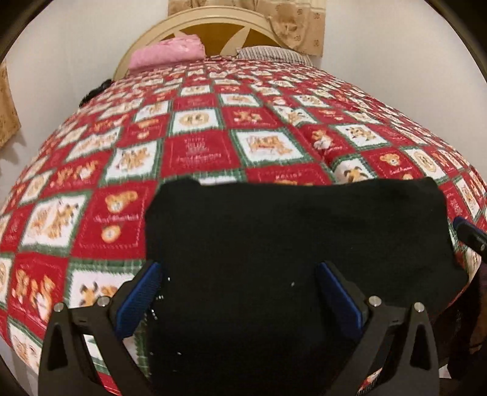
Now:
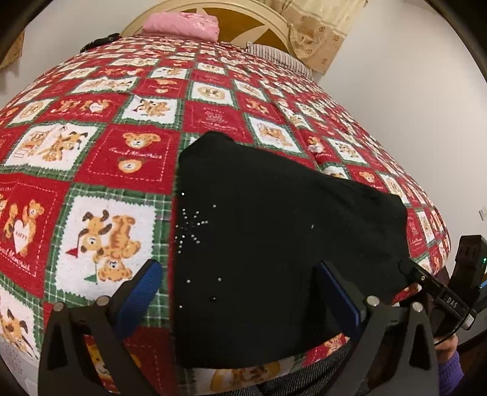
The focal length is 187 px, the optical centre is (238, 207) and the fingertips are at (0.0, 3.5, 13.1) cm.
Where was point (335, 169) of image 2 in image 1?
[349, 164]
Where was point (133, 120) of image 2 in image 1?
[114, 179]
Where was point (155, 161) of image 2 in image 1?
[131, 223]
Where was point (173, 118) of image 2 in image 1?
[151, 165]
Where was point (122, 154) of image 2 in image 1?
[105, 222]
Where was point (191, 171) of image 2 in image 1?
[153, 233]
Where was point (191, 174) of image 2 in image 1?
[154, 237]
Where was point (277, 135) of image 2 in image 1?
[272, 144]
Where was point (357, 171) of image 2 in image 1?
[377, 157]
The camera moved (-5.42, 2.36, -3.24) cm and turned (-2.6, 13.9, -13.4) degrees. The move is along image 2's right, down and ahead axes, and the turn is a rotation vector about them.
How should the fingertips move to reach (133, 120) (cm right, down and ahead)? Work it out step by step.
Same point in image 1: (114, 179)
Lens distortion: large, but it has little effect on this depth
Without the rotation = (114, 179) rotated by (2.6, -13.9, 13.4) degrees = (47, 122)
Parallax in x = 47 - 133 = -86 px
Pixels from centre = 47 - 238 = -191 px
Depth = (focal length × move right - pixels from centre × move ahead) / parallax = (187 × (-5.42) - (-191) × (-3.24)) / (-86) = (-1013.54 - 618.84) / (-86) = -1632.38 / (-86) = 19.0 cm
Right of the camera ≈ -13.2 cm
Down from the camera ≈ -11.1 cm
From the fingertips = (right, down, depth) - fingertips = (-13.2, -11.1, 19.0) - (0.0, 3.5, 13.1) = (-13.2, -14.6, 5.9) cm
Between the fingers? no
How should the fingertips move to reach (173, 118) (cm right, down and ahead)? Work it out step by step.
Same point in image 1: (151, 165)
Lens distortion: large, but it has little effect on this depth
Without the rotation = (151, 165) rotated by (2.6, -13.9, 13.4) degrees = (102, 120)
Parallax in x = 102 - 173 = -71 px
Pixels from centre = 102 - 238 = -136 px
Depth = (focal length × move right - pixels from centre × move ahead) / parallax = (187 × (-5.42) - (-136) × (-3.24)) / (-71) = (-1013.54 - 440.64) / (-71) = -1454.18 / (-71) = 20.5 cm
Right of the camera ≈ -8.1 cm
Down from the camera ≈ -11.2 cm
From the fingertips = (right, down, depth) - fingertips = (-8.1, -11.2, 20.5) - (0.0, 3.5, 13.1) = (-8.1, -14.7, 7.4) cm
Between the fingers? no
